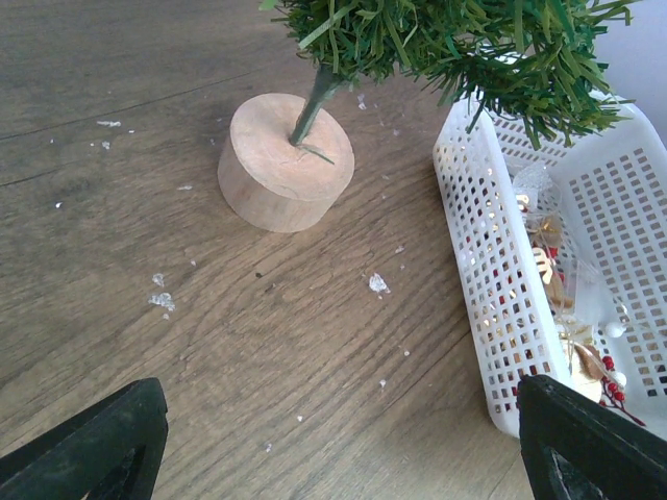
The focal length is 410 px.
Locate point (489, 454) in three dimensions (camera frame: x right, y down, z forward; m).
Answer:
(0.117, 0.156, 0.313)

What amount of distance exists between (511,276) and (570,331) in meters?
0.137

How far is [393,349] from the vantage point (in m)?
0.315

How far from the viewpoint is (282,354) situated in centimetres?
27.8

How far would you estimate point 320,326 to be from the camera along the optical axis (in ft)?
0.976

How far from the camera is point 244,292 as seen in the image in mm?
284

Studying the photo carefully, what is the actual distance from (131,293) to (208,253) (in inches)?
2.19

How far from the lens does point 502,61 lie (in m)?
0.154

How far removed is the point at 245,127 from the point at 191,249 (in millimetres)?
91

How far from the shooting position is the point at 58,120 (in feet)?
0.914

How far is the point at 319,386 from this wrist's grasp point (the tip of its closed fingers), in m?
0.193

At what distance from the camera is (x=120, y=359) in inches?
9.30

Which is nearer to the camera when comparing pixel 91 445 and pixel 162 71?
pixel 91 445

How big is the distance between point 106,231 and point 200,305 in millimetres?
77

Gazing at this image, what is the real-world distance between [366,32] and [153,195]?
0.626 feet

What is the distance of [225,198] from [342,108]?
0.165m

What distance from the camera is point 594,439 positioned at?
0.066m

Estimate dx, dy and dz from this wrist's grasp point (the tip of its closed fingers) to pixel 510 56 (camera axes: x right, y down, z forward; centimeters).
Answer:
(6.5, -10.9, 5.8)

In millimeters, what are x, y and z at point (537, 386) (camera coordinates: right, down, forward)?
(42, 28, 85)

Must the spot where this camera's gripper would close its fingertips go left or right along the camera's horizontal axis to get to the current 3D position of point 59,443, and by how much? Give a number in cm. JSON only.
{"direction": "left", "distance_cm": 4.4}

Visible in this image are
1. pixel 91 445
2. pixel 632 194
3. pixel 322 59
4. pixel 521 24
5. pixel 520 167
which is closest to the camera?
pixel 91 445

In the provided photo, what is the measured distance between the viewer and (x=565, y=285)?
42.9 cm

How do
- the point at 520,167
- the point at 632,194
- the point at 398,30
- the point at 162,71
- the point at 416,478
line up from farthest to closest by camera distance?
the point at 520,167, the point at 632,194, the point at 162,71, the point at 416,478, the point at 398,30

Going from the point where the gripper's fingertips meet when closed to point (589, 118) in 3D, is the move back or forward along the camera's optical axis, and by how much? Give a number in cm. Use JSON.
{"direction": "forward", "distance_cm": 5.1}

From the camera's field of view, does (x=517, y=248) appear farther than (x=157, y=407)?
Yes

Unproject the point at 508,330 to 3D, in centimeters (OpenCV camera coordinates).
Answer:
(12.7, 5.8, 30.4)

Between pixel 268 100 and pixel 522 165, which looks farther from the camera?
pixel 522 165
